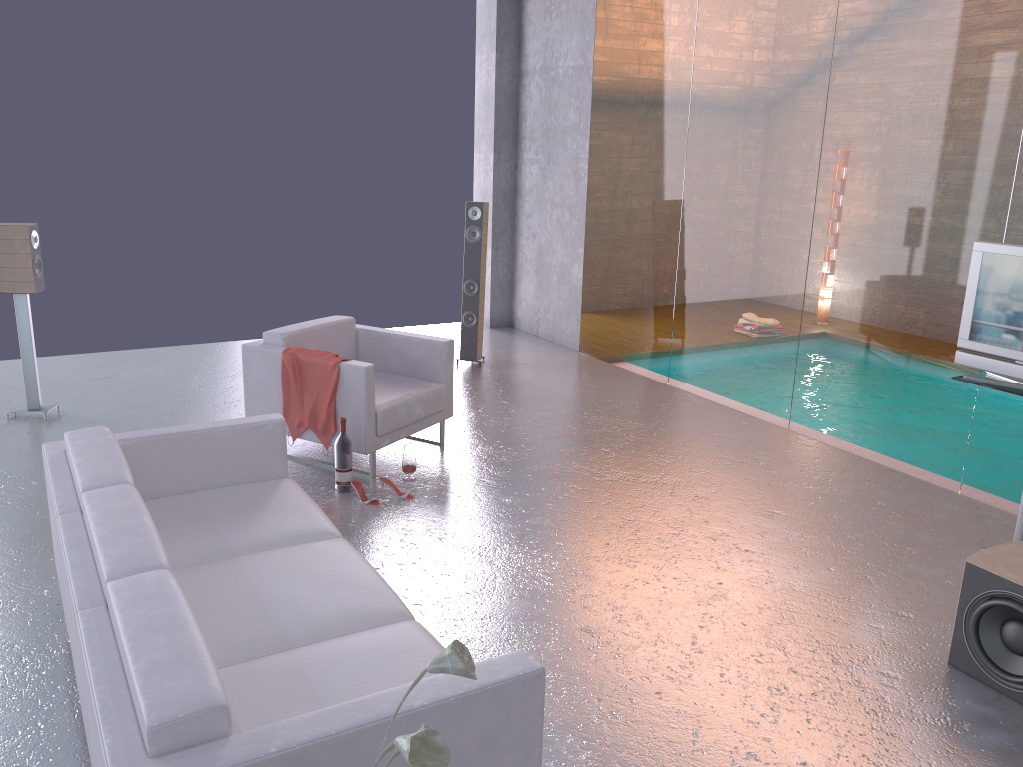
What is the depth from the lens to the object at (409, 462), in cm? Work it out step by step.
Opposite edges: (408, 443), (408, 481)
True size across the line of sight: about 23.1 cm
Apparent size = 481 - 443 = 38 px
Focal length: about 890 px
Distance = focal length * true size / apparent size = 890 * 23.1 / 38 = 541.0 cm
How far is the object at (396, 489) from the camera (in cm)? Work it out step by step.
Opposite edges: (378, 477), (409, 499)
True size across the line of sight: about 22.1 cm
Apparent size = sqrt((409 - 378)^2 + (499 - 477)^2) = 38 px
Distance = focal length * true size / apparent size = 890 * 22.1 / 38 = 517.6 cm
